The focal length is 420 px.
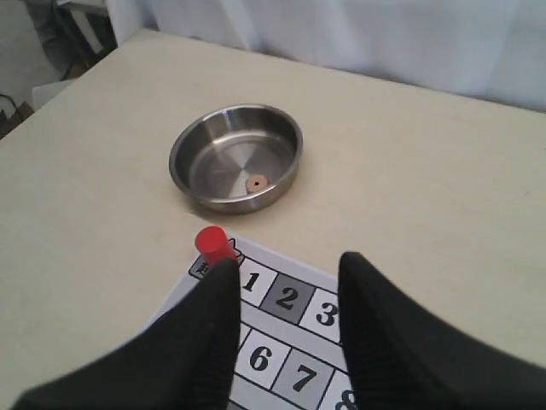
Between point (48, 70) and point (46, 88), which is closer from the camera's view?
point (46, 88)

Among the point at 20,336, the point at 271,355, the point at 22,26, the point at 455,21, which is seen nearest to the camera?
the point at 271,355

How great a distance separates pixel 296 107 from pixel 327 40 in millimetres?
123

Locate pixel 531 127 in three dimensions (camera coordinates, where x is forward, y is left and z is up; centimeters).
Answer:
(55.2, -33.7, 7.8)

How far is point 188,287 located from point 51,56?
2069 millimetres

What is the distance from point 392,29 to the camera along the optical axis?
1.968 feet

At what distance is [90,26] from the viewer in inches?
76.48

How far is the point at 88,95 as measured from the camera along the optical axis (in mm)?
765

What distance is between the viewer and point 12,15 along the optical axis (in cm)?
190.6

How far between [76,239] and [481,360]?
0.571 meters

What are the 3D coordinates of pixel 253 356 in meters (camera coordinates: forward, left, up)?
(0.420, 0.018, -0.168)

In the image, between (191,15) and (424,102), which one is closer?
(424,102)

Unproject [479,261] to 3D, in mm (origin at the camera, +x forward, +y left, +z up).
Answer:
(445, -218, -78)

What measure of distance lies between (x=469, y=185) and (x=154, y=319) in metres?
0.396

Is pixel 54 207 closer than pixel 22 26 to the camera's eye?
Yes

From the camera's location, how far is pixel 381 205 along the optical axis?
51.0 centimetres

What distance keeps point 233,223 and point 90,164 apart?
267 mm

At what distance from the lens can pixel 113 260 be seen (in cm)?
52.4

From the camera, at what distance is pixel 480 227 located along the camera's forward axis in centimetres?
47.0

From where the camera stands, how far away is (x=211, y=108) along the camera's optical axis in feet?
2.249

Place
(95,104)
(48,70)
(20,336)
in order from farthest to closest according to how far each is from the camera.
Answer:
1. (48,70)
2. (95,104)
3. (20,336)

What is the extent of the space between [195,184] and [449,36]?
0.392m

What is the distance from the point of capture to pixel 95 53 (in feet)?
6.524
